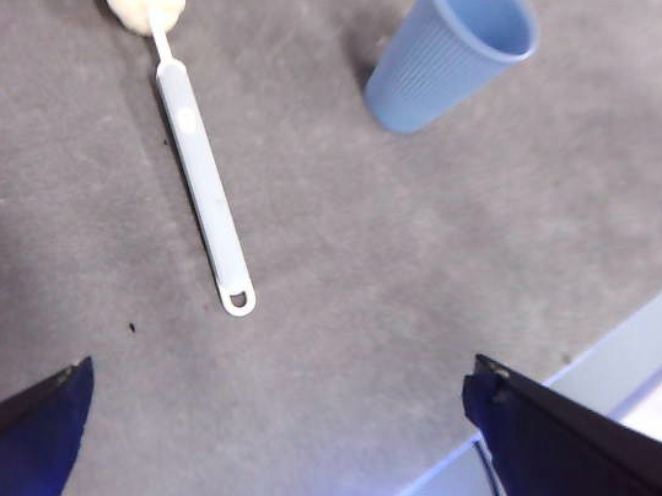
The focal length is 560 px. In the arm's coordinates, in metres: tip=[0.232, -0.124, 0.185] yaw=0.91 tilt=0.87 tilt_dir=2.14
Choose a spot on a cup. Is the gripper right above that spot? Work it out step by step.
Cup: at (472, 11)
Going straight down, the gripper lands at: (155, 460)
Offset right in the picture ~ 0.182 m
Offset up in the picture ~ 0.301 m
Picture right, in the arm's axes = (cos(yaw), sin(yaw)) = (cos(0.91), sin(0.91)) = (0.614, 0.790)
Picture up, in the arm's axes = (-sin(yaw), cos(yaw)) = (-0.790, 0.614)
Move = offset right * picture right + offset up * picture up = 0.182 * (0.614, 0.790) + 0.301 * (-0.790, 0.614) = (-0.126, 0.329) m
New position = tip + move = (0.232, -0.124) + (-0.126, 0.329) = (0.106, 0.205) m
Length of the move = sqrt((-0.126)**2 + 0.329**2) = 0.352 m
Lined up (within 0.02 m)? 0.352 >= 0.02, so no
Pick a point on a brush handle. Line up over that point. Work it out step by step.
Brush handle: at (202, 173)
Going straight down, the gripper lands at: (155, 460)
Offset right in the picture ~ 0.009 m
Offset up in the picture ~ 0.163 m
Picture right, in the arm's axes = (cos(yaw), sin(yaw)) = (cos(0.91), sin(0.91)) = (0.614, 0.790)
Picture up, in the arm's axes = (-sin(yaw), cos(yaw)) = (-0.790, 0.614)
Move = offset right * picture right + offset up * picture up = 0.009 * (0.614, 0.790) + 0.163 * (-0.790, 0.614) = (-0.123, 0.107) m
New position = tip + move = (0.232, -0.124) + (-0.123, 0.107) = (0.109, -0.017) m
Length of the move = sqrt((-0.123)**2 + 0.107**2) = 0.163 m
Lined up before the move (within 0.02 m)? 0.163 >= 0.02, so no
